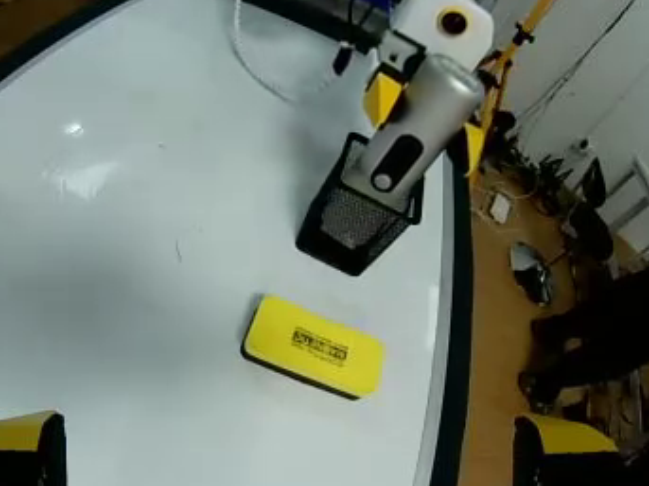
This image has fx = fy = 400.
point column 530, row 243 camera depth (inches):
82.2
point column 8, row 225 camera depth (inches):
10.3
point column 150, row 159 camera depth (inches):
14.3
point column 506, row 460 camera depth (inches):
49.0
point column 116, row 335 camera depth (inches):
10.3
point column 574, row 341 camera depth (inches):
64.0
